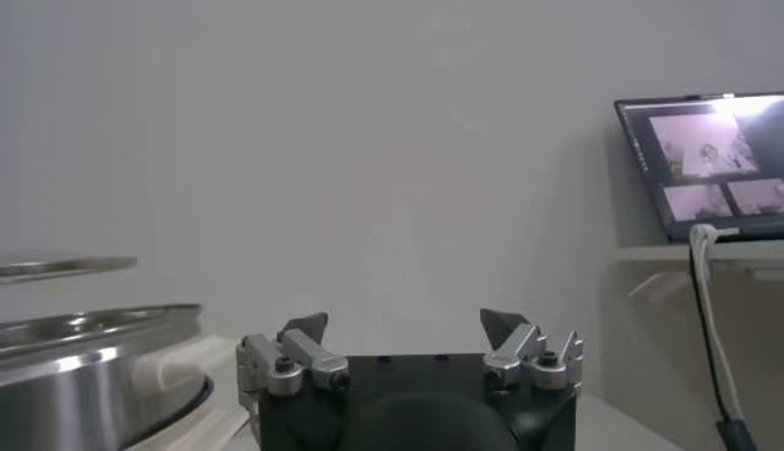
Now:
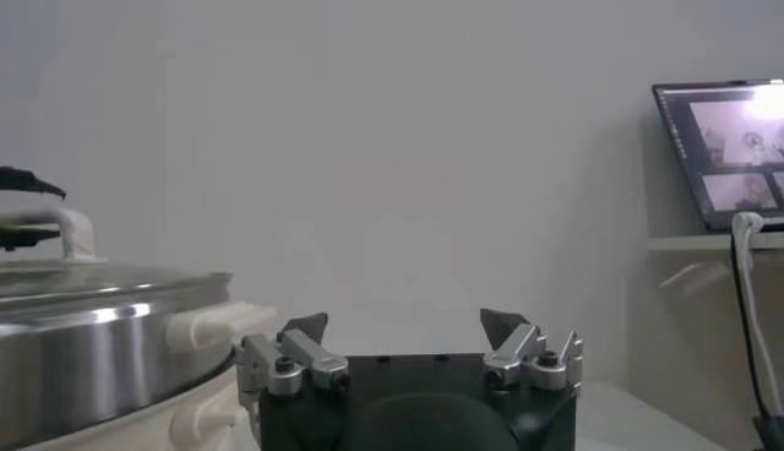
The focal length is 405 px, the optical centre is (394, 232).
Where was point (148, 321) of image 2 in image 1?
[115, 365]
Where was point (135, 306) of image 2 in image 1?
[101, 351]
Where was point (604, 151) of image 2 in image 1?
[571, 165]
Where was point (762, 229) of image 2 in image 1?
[717, 241]
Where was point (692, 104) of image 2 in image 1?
[652, 119]
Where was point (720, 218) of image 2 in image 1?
[681, 228]
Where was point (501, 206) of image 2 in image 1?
[474, 221]
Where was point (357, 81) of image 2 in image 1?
[328, 102]
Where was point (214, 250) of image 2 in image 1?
[189, 274]
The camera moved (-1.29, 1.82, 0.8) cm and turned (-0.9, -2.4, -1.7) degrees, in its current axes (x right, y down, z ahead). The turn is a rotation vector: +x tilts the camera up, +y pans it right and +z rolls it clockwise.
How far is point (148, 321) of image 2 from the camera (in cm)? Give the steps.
Same point in image 1: (115, 365)
Lens distortion: small
Without the rotation = (115, 365) rotated by (0.9, 2.4, 1.7) degrees = (137, 347)
Disparity in y = 347 - 321 = 26 px
Pixels from centre = 347 - 232 = 115 px
Depth = (focal length * move down - pixels from centre * move ahead) / disparity = (405 * 1.82 - 115 * 0.8) / 26 = (737.1 - 92) / 26 = 645.1 / 26 = 24.8 cm
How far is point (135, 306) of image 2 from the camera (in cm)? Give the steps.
Same point in image 1: (101, 351)
Lens distortion: small
Without the rotation = (101, 351) rotated by (0.9, 2.4, 1.7) degrees = (124, 333)
Disparity in y = 333 - 306 = 27 px
Pixels from centre = 333 - 232 = 101 px
Depth = (focal length * move down - pixels from centre * move ahead) / disparity = (405 * 1.82 - 101 * 0.8) / 27 = (737.1 - 80.8) / 27 = 656.3 / 27 = 24.3 cm
